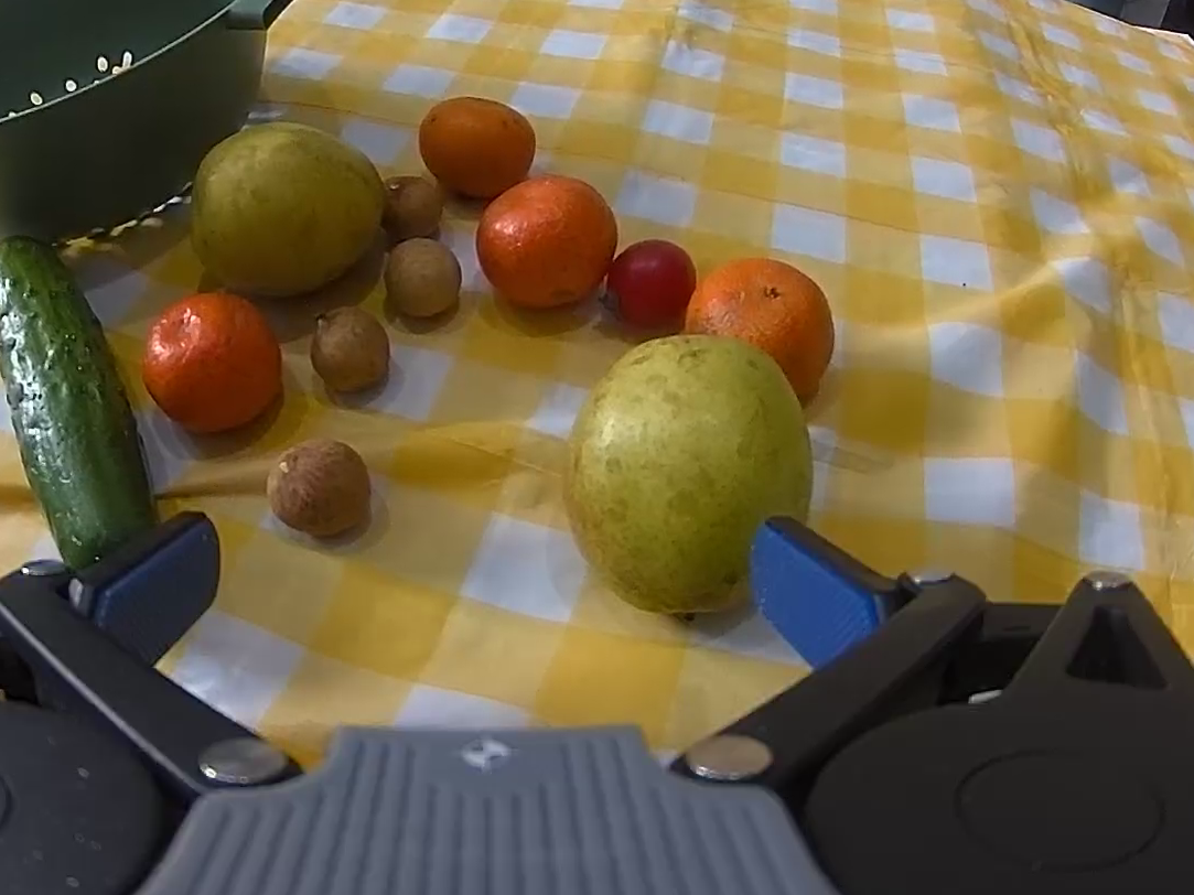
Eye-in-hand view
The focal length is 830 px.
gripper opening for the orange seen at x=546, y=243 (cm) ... 4.5
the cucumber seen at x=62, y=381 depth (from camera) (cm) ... 22.1
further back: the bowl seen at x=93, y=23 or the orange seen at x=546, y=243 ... bowl
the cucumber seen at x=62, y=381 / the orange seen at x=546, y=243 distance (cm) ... 15.3
